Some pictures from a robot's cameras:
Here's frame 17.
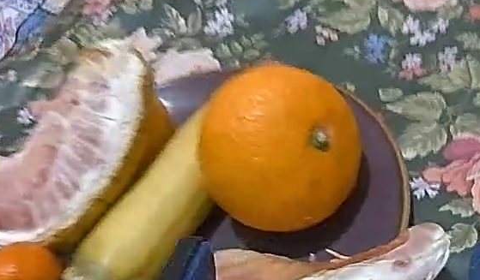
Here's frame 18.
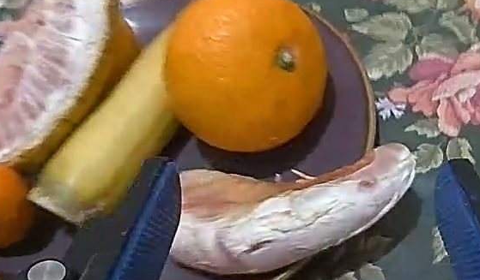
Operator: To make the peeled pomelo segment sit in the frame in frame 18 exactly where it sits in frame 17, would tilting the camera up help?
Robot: yes
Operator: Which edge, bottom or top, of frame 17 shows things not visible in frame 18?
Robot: top
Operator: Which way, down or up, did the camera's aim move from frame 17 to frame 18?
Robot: down
